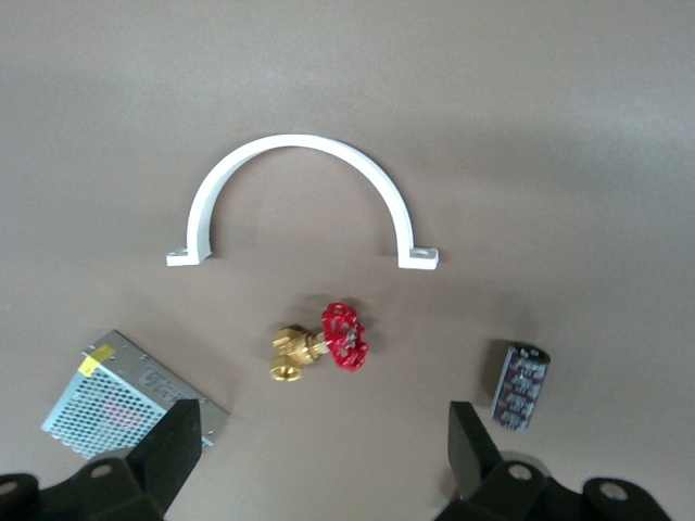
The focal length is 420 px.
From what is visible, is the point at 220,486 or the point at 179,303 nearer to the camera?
the point at 179,303

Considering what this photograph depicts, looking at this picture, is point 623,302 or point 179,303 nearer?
point 623,302

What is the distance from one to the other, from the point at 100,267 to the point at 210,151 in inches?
5.64

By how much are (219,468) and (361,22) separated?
0.403 m

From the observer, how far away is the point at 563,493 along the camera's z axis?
104 mm

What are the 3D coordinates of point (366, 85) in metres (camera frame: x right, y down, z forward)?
(0.010, -0.121, 0.281)

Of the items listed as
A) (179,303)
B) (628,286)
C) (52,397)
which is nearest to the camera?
(628,286)

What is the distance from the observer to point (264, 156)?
30.5 cm

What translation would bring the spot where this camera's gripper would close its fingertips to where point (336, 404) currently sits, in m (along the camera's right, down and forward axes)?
(-0.003, 0.059, 0.202)

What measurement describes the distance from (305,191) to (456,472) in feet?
0.725

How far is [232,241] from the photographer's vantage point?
0.329 metres

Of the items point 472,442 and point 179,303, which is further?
point 179,303

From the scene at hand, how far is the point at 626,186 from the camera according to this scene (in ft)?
0.923

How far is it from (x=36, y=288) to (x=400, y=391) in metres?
0.328

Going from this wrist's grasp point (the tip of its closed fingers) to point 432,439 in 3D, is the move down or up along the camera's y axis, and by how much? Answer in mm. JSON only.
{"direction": "down", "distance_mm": 90}

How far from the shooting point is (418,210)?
30.4 cm

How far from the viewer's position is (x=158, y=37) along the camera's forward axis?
28.7 cm

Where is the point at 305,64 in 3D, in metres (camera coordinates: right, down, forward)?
(-0.030, -0.135, 0.282)

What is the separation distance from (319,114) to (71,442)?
1.165 feet

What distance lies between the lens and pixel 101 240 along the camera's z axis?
1.124 feet

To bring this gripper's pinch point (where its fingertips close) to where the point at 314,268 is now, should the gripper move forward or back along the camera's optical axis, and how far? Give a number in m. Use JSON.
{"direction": "forward", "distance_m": 0.164}

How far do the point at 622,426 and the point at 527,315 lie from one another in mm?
129

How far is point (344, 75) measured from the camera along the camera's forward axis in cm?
28.1

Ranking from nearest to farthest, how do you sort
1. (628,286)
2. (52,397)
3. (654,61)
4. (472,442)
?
(472,442), (654,61), (628,286), (52,397)

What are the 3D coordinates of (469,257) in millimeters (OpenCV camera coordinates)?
(87, -5, 310)

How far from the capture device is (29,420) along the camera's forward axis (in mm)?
417

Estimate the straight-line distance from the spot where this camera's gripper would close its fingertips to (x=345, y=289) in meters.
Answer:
0.172
